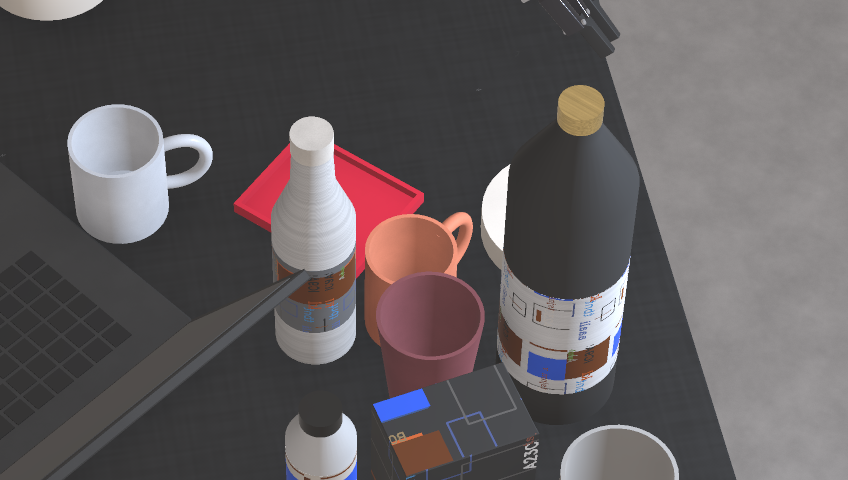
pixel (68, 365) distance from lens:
7 feet
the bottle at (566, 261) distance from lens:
6 feet
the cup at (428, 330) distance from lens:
7 feet
